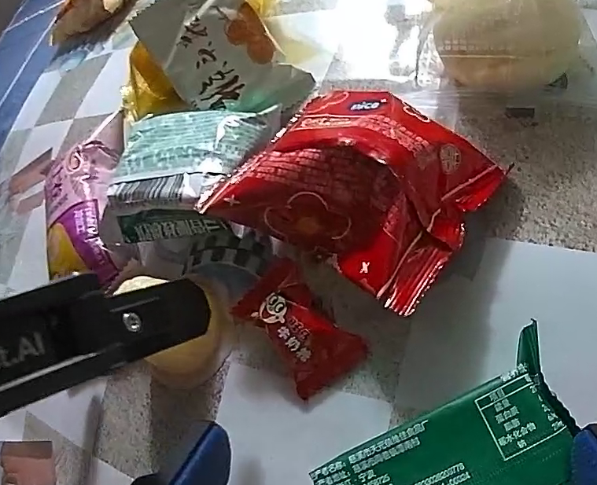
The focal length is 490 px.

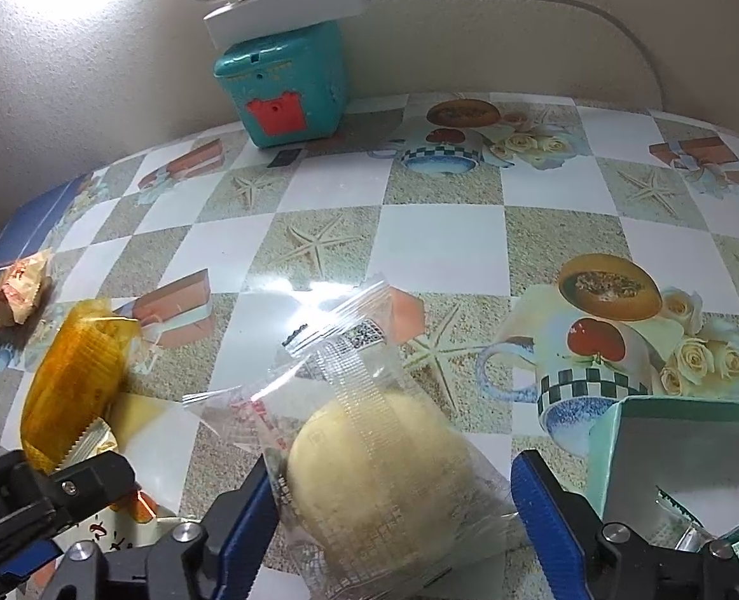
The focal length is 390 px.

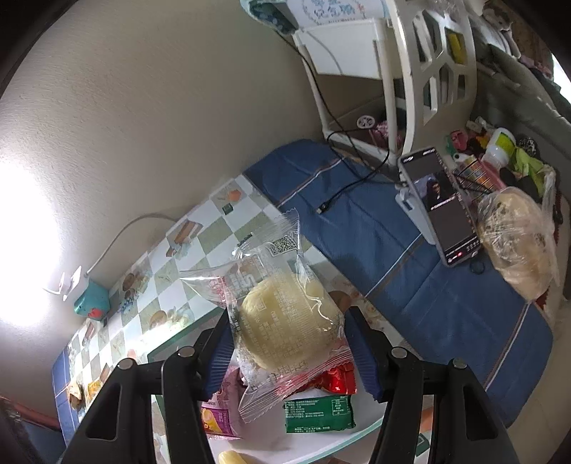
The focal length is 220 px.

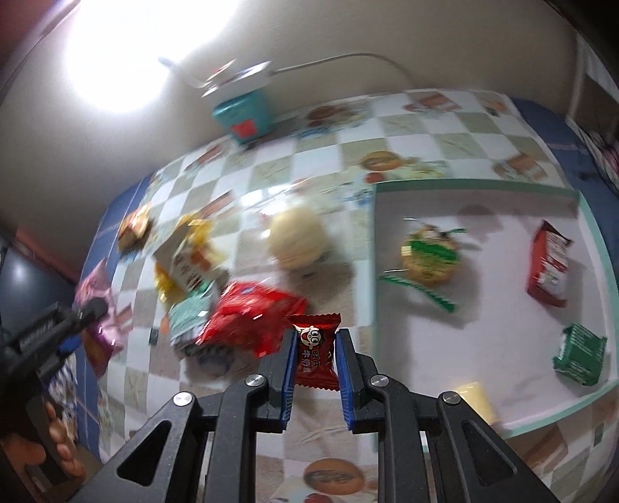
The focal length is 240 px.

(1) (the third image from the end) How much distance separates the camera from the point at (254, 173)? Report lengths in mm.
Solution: 268
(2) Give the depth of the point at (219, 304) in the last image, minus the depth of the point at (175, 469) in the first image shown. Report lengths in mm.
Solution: 120
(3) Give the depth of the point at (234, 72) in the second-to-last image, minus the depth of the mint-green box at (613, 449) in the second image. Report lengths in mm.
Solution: 237
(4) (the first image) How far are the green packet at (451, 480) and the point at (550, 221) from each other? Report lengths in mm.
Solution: 92
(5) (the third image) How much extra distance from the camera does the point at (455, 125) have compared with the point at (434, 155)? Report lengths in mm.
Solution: 101
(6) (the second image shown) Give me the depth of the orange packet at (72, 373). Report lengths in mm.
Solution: 149
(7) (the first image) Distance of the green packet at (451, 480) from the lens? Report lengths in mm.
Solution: 108
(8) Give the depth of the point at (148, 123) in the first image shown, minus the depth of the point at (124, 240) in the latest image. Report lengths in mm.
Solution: -140
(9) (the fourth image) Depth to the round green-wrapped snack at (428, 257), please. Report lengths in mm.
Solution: 176
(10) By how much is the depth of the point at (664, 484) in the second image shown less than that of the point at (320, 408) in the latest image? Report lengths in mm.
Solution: 77
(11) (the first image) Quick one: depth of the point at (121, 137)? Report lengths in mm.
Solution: 237
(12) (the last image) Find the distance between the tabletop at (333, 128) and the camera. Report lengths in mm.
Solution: 319
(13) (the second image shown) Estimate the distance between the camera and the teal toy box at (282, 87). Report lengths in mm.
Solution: 235
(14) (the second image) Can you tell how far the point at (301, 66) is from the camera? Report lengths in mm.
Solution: 222
